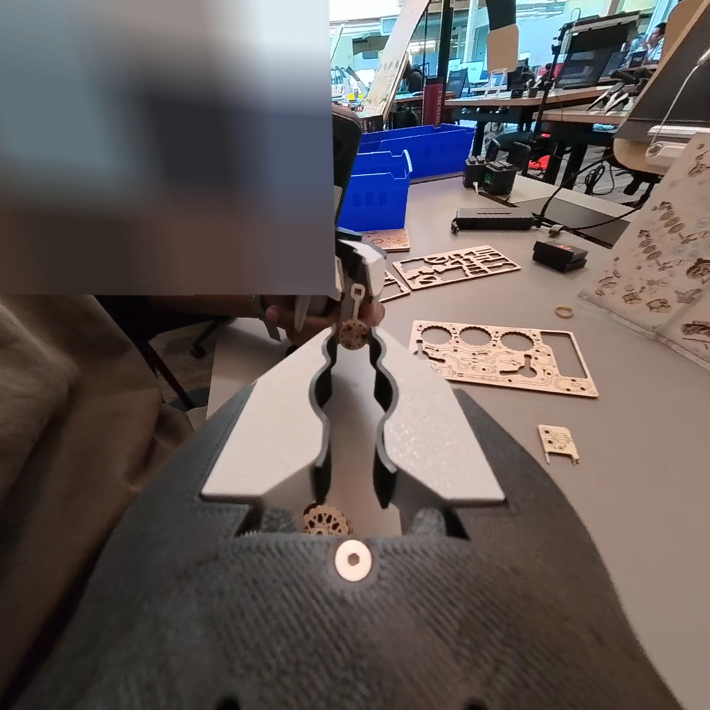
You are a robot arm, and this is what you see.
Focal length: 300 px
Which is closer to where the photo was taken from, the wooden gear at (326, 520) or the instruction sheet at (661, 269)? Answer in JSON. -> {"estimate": "wooden gear"}
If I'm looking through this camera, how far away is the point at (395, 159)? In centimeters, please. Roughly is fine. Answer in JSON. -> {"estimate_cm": 66}
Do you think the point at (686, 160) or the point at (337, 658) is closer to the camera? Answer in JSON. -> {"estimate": "point at (337, 658)"}
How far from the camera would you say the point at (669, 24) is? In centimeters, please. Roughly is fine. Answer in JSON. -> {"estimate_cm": 124}
